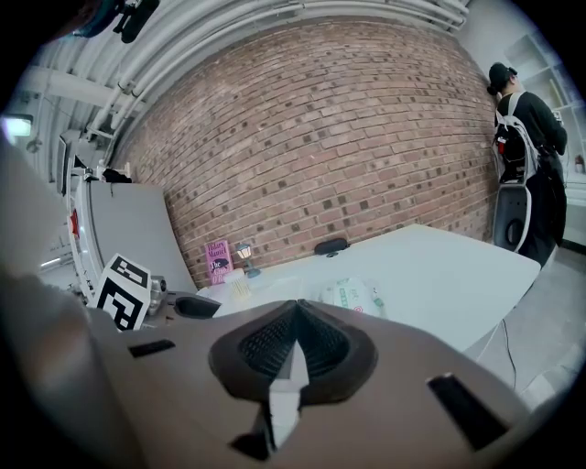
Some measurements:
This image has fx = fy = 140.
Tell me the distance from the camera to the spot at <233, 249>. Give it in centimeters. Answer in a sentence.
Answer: Its depth is about 78.7 centimeters.
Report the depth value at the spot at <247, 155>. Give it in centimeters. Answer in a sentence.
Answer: It's about 67.1 centimeters away.
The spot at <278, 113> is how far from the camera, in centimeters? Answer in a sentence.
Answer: The depth is 60.7 centimeters.
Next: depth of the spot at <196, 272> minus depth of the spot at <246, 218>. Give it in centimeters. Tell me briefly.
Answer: Roughly 13.1 centimeters farther from the camera.
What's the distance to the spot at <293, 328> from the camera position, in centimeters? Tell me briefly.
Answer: Roughly 9.6 centimeters.
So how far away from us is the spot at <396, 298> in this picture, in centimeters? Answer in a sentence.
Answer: The spot at <396, 298> sits about 25.3 centimeters away.
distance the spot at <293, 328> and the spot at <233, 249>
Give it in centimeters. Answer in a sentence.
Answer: The distance is about 78.7 centimeters.
